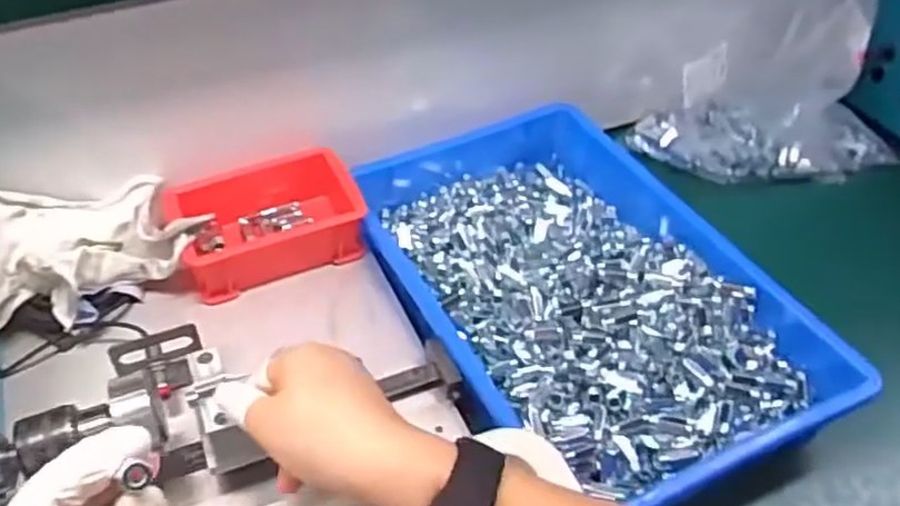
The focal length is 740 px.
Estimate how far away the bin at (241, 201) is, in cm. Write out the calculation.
Opposite edges: (181, 265), (367, 206)
True size ≈ 16.4 cm
Size in pixels = sqrt((367 - 181)^2 + (265 - 206)^2) = 195 px
Depth = focal length * true size / size in pixels = 740 * 16.4 / 195 = 62.2 cm
